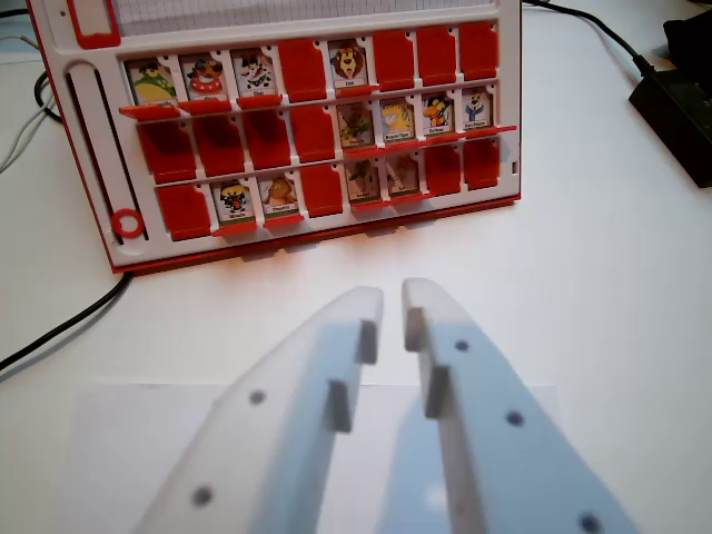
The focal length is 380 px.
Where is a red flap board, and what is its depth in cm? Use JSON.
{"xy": [184, 208], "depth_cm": 26.1}
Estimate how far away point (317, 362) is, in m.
0.076
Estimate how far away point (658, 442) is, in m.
0.228
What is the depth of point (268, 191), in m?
0.276
